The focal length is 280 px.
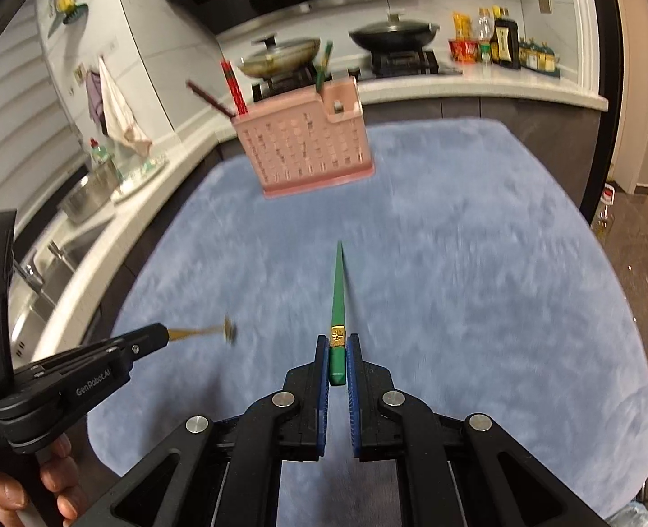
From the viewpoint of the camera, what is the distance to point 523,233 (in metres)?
0.261

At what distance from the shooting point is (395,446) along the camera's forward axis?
5.8 cm

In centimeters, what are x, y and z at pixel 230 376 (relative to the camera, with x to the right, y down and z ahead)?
(-9.4, 11.0, 24.9)

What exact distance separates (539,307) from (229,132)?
0.863 metres

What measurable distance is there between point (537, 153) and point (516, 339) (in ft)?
2.746

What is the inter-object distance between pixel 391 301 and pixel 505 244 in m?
0.146

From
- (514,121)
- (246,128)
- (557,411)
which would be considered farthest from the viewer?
(514,121)

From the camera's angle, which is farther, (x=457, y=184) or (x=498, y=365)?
(x=457, y=184)

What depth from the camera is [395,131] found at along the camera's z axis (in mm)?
509

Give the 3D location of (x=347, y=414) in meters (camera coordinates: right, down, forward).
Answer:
(0.017, 0.119, 0.197)

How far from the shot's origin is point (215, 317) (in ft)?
1.004

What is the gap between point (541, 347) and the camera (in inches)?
6.95

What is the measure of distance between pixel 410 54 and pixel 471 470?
1.091 meters

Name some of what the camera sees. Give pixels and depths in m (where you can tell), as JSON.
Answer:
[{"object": "small gold utensil", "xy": [210, 331], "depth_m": 0.293}, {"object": "green chopstick", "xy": [337, 287]}, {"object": "holder", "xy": [305, 149], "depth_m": 0.384}]

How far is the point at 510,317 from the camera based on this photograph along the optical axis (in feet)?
0.673

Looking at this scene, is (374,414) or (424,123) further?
(424,123)

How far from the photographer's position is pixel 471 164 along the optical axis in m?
0.372

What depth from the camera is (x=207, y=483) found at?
0.156 feet
